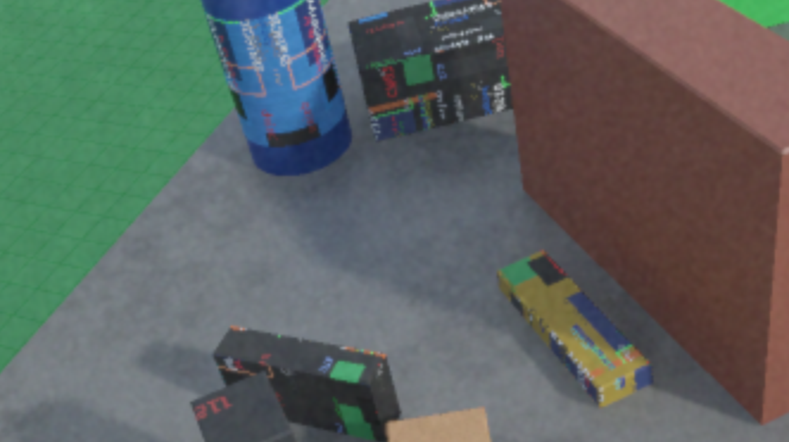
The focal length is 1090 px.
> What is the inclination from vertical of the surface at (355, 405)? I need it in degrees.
~0°
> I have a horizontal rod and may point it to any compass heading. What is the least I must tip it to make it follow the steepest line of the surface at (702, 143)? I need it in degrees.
~90°
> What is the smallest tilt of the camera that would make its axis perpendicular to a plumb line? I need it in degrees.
~38°
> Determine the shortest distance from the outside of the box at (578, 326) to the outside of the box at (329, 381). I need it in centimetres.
~5.3 centimeters
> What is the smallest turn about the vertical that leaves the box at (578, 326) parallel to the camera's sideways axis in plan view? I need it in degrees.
~65°
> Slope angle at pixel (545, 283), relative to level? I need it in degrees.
~0°
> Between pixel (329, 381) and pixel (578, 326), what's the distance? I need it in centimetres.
~8.2 centimeters
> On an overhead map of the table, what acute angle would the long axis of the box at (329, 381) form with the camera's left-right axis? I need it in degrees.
~22°
